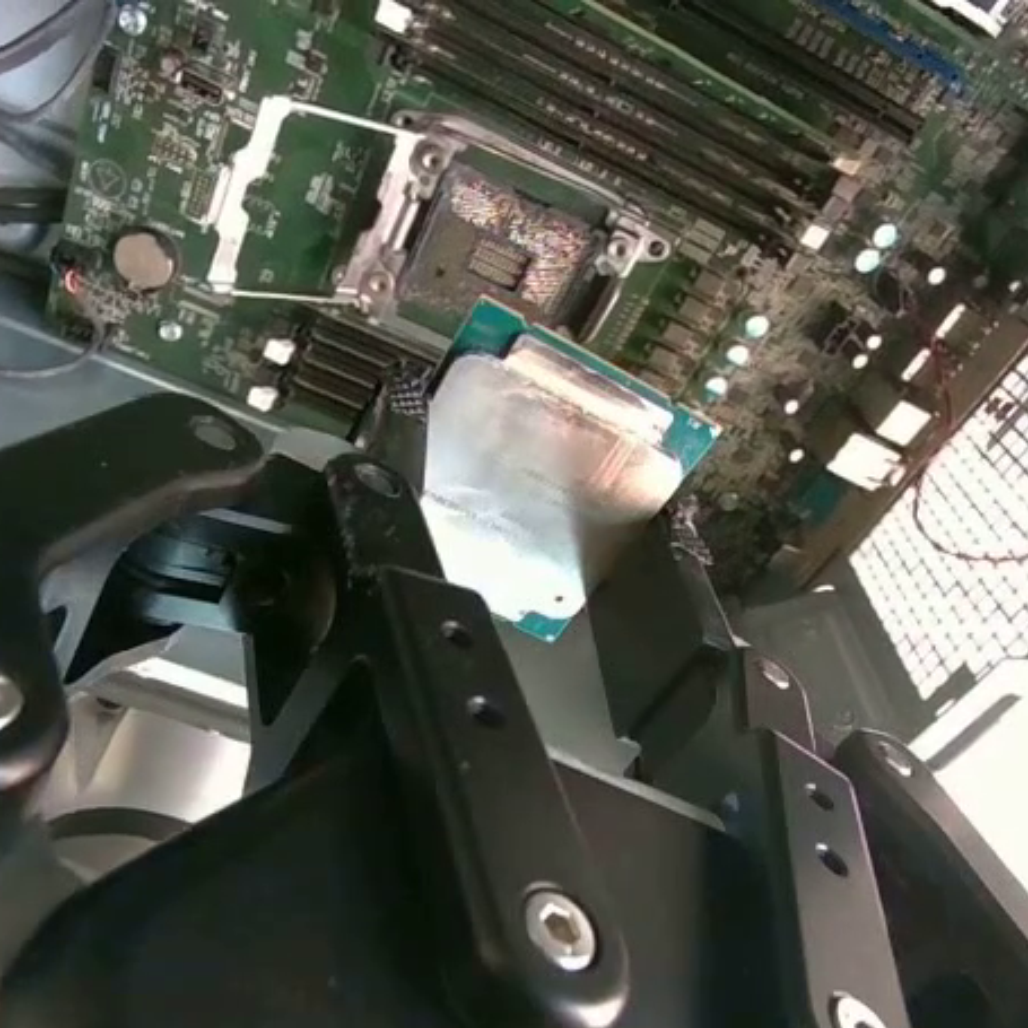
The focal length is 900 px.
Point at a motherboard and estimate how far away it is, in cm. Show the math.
Position in the image: (735, 197)
Edge pixels: (53, 294), (970, 294)
Size in pixels = 970 − 53 = 917 px
Physical size ≈ 32.4 cm
Distance from the camera = focal length × physical size / size in pixels = 900 × 32.4 / 917 = 31.8 cm
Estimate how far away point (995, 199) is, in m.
0.30
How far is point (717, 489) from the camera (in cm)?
36.5
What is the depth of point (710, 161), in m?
0.29
